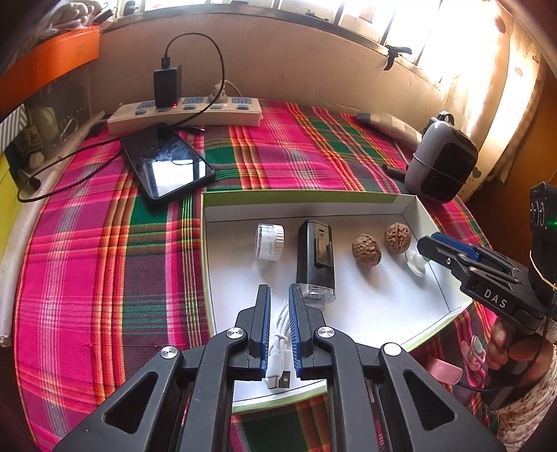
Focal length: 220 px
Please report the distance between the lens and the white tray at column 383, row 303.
16.8 centimeters
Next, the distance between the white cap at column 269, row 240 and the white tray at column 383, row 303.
11.6 centimeters
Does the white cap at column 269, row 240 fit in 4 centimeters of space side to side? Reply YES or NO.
YES
